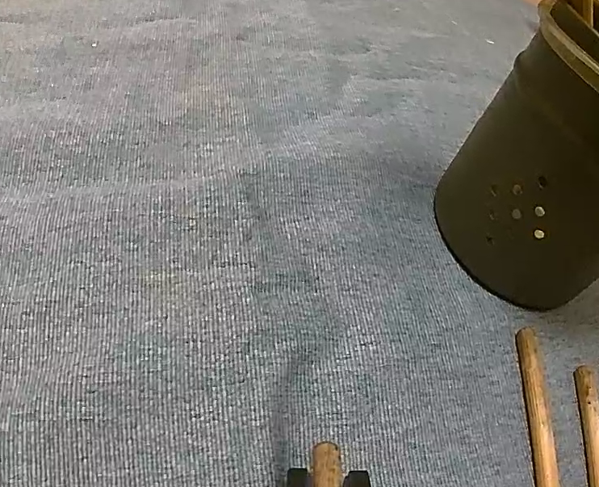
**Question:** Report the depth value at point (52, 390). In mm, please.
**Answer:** 115 millimetres.

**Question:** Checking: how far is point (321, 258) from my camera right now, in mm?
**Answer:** 162 millimetres.

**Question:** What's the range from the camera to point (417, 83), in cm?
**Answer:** 24.9 centimetres.

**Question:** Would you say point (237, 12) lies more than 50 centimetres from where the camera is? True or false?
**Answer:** False.

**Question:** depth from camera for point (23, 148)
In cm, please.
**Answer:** 16.4 centimetres.

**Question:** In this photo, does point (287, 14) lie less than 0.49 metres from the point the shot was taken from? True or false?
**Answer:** True.

